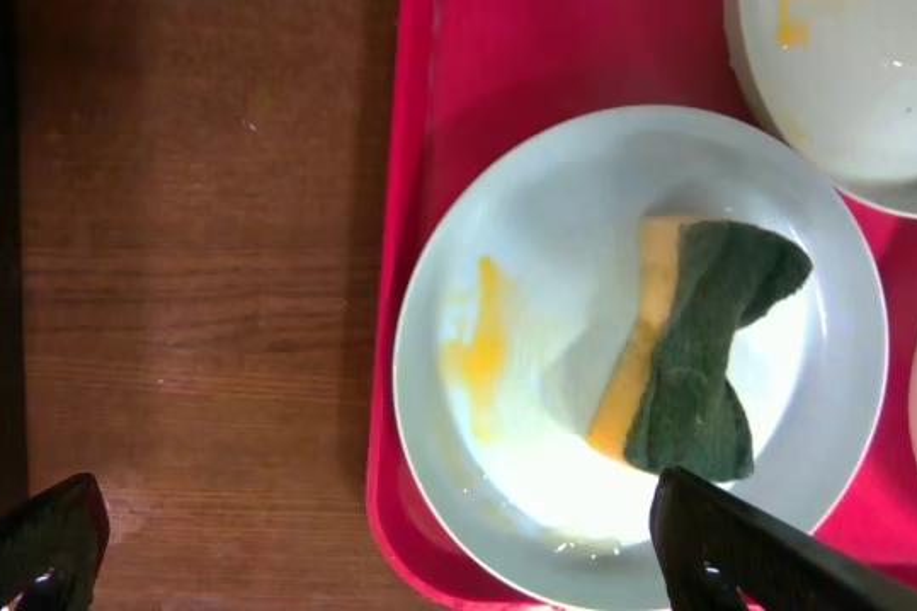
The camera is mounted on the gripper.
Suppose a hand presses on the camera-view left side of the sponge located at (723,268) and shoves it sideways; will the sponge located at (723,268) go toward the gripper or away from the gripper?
Away from the gripper
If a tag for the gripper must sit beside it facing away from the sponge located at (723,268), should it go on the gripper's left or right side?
Left
